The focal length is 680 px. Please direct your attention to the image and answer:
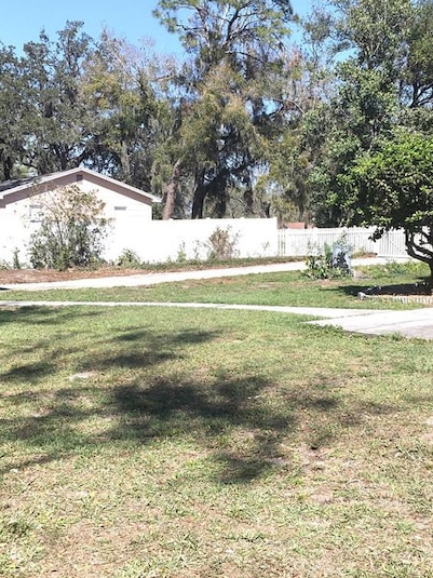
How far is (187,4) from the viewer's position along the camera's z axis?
34.0m

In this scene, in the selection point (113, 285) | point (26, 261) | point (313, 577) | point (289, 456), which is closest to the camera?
point (313, 577)

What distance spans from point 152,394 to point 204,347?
2217 millimetres

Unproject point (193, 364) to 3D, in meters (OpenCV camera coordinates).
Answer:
(-0.23, 0.78, 7.01)

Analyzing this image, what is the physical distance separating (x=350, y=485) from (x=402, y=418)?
132 centimetres

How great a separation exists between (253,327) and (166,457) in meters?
5.25

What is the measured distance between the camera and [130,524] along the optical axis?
3316 millimetres

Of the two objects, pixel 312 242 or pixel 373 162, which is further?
pixel 312 242

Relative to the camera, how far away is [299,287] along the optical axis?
16110mm

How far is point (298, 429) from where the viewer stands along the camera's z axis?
473 centimetres

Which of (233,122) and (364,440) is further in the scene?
(233,122)

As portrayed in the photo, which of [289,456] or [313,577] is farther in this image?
[289,456]

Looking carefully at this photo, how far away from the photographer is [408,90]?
27.6m

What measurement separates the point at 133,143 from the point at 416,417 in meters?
35.2

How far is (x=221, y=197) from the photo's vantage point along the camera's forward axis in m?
37.5

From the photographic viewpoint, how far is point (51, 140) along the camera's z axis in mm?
35900

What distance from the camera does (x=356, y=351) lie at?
295 inches

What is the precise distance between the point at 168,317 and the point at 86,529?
25.1ft

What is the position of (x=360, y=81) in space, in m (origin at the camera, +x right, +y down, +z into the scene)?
(5.19, -7.48, 24.51)

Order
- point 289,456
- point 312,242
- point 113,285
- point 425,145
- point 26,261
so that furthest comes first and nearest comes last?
point 312,242
point 26,261
point 113,285
point 425,145
point 289,456

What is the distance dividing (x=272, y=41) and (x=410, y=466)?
108ft

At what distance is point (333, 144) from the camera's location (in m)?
24.6

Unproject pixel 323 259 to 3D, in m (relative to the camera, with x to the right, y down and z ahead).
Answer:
(3.07, -0.84, 19.44)
